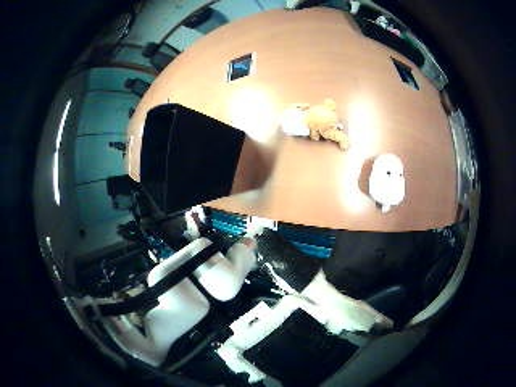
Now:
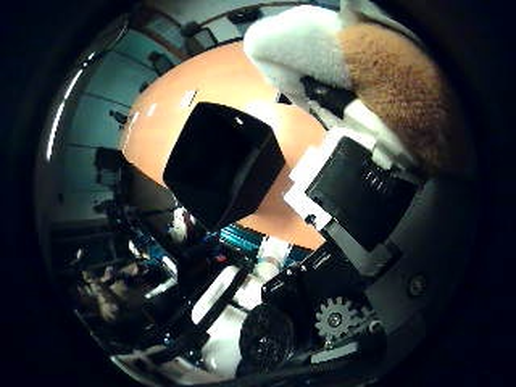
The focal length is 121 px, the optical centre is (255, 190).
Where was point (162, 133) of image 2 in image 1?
hidden
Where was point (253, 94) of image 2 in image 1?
[209, 83]
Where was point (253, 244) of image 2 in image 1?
[242, 227]
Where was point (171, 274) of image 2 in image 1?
hidden
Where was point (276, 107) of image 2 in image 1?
[229, 86]
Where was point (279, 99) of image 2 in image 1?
[231, 77]
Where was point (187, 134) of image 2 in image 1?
[149, 139]
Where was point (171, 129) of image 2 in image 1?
hidden
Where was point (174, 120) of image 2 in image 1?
hidden
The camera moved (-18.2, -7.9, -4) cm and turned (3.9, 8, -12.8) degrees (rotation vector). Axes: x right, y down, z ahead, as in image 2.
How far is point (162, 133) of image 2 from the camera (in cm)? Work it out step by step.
In image 1: hidden, so can't triangulate
Estimated depth ≈ 84.8 cm
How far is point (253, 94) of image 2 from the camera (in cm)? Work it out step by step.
In image 1: (209, 83)
Lens distortion: too large to triangulate
Estimated depth ≈ 55.5 cm
